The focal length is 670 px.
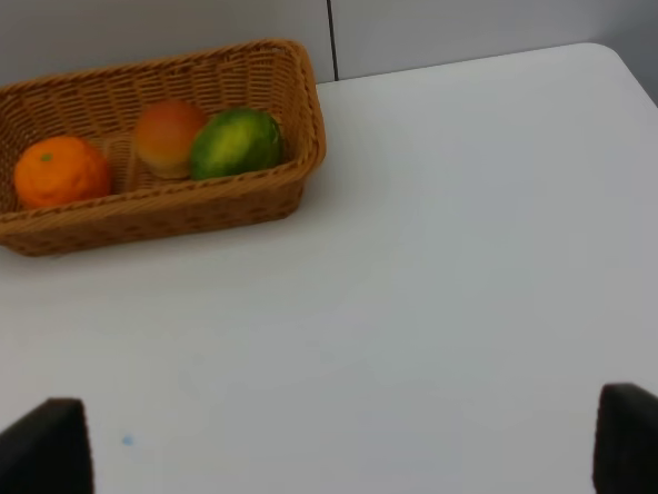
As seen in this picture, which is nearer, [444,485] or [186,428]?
[444,485]

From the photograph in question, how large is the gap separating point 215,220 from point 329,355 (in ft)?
0.491

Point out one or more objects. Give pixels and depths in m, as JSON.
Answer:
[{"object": "tan basket", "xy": [142, 211], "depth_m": 0.477}]

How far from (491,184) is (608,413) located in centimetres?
44.6

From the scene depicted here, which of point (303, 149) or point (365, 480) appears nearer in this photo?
point (365, 480)

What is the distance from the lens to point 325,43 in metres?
0.639

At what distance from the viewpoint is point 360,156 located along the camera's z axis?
589mm

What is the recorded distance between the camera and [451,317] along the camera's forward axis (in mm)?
457

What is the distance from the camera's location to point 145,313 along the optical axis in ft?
1.614

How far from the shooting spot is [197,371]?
45.1 cm

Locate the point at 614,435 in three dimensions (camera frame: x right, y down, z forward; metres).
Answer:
(0.047, 0.031, 0.113)

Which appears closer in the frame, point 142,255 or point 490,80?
point 142,255

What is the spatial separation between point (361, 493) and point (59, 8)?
0.477m

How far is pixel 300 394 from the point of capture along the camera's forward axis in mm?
429

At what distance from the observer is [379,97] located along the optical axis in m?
0.647

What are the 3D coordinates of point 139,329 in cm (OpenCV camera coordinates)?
(-13.7, 6.0, 48.2)

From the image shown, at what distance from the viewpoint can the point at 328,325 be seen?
46.5 centimetres

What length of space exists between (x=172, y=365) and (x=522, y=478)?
234mm
